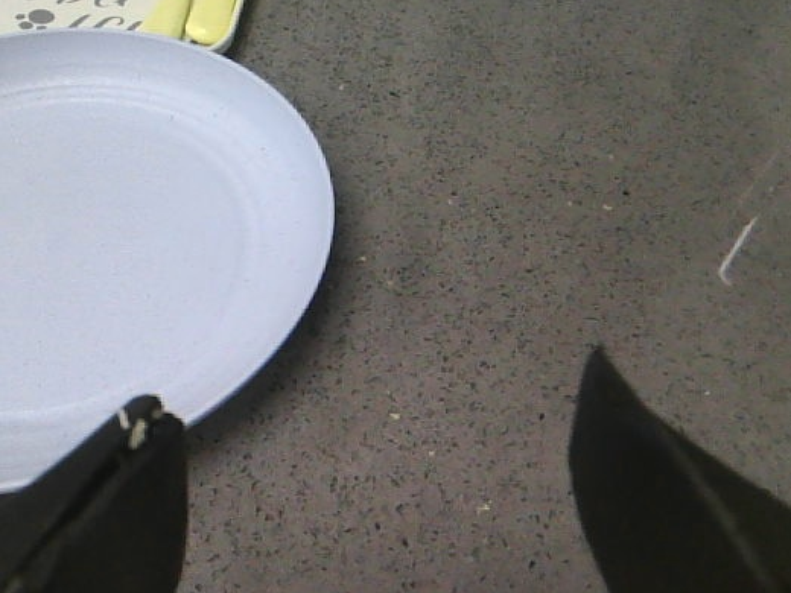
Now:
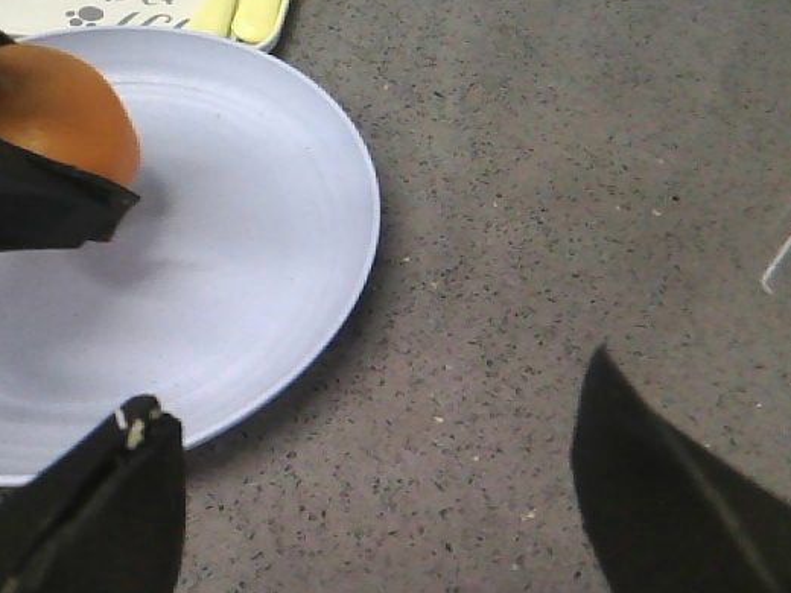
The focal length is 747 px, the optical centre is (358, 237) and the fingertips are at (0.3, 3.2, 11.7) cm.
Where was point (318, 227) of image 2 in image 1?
[273, 228]
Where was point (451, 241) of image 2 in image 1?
[406, 239]
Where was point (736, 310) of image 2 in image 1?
[685, 301]
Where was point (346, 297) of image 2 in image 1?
[300, 297]
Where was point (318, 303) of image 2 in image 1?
[273, 304]
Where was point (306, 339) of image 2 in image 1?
[261, 340]
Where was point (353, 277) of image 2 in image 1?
[307, 277]
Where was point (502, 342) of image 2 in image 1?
[458, 338]
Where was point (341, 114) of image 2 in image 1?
[295, 115]
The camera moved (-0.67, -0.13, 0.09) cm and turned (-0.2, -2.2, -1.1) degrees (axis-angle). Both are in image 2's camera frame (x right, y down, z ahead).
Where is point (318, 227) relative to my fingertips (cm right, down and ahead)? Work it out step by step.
Match in image 1: (273, 228)
Lens distortion: small
With the camera's turn undone = (273, 228) rotated by (0.2, 2.2, 1.1) degrees = (302, 224)
Shift in x = 302 - 318 = -16 px
Pixels from centre = 302 - 358 = -56 px
Depth = (focal length × move right - pixels from centre × move ahead) / shift = (747 × (-0.67) - (-56) × 0.09) / (-16) = (-500.49 - (-5.04)) / (-16) = -495.45 / (-16) = 31.0 cm
Right of the camera = (x - centre x) × depth / focal length = (318 - 358) × 31.0 / 747 = -1.7 cm
Down from the camera = (y - centre y) × depth / focal length = (227 - 237) × 31.0 / 747 = -0.4 cm
From the fingertips = (right, down, depth) - fingertips = (-1.7, -0.4, 31.0) - (0.3, 3.2, 11.7) = (-2.0, -3.6, 19.3) cm
Between the fingers? no
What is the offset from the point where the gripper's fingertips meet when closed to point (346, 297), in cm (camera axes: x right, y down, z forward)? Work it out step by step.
Match in image 1: (300, 297)
Lens distortion: small
With the camera's turn undone = (300, 297) rotated by (0.2, 2.2, 1.1) degrees = (328, 293)
Shift in x = 328 - 346 = -18 px
Pixels from centre = 328 - 358 = -30 px
Depth = (focal length × move right - pixels from centre × move ahead) / shift = (747 × (-0.67) - (-30) × 0.09) / (-18) = (-500.49 - (-2.7)) / (-18) = -497.79 / (-18) = 27.7 cm
Right of the camera = (x - centre x) × depth / focal length = (346 - 358) × 27.7 / 747 = -0.4 cm
Down from the camera = (y - centre y) × depth / focal length = (297 - 237) × 27.7 / 747 = 2.2 cm
From the fingertips = (right, down, depth) - fingertips = (-0.4, 2.2, 27.7) - (0.3, 3.2, 11.7) = (-0.7, -1.0, 16.0) cm
Between the fingers? no
